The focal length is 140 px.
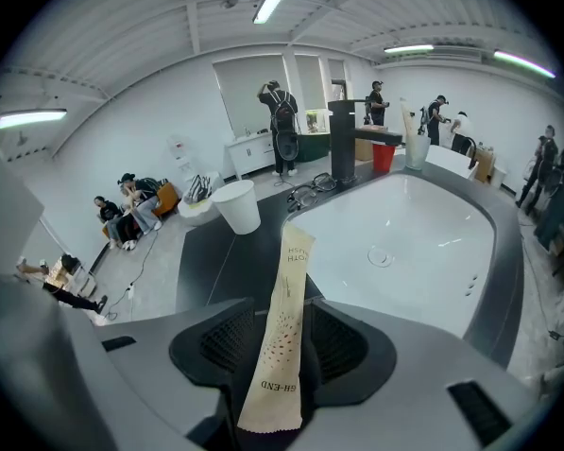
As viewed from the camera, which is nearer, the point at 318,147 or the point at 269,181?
the point at 269,181

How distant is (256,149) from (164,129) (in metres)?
1.880

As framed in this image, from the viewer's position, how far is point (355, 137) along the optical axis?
10.29 inches

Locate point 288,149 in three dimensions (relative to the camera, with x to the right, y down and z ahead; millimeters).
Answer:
(112, -1261, 2234)

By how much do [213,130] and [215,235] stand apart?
122.70 inches

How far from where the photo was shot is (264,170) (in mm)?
3000

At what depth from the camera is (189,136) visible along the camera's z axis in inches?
89.17

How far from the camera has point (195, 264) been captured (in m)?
0.235

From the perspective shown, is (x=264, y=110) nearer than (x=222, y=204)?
No

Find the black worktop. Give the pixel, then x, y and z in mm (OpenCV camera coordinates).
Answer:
(252,260), at (-47, 56, 221)

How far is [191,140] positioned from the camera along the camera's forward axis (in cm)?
231.9

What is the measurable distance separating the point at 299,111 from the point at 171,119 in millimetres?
2732

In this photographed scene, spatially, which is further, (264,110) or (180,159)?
(264,110)

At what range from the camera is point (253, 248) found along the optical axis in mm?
241

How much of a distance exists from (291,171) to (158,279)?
2.580 metres

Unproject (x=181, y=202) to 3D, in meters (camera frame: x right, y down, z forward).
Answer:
(-1.609, -0.376, 2.013)

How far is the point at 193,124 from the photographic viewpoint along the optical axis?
7.142 ft

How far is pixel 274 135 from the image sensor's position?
6.871ft

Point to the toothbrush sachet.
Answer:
(289, 269)
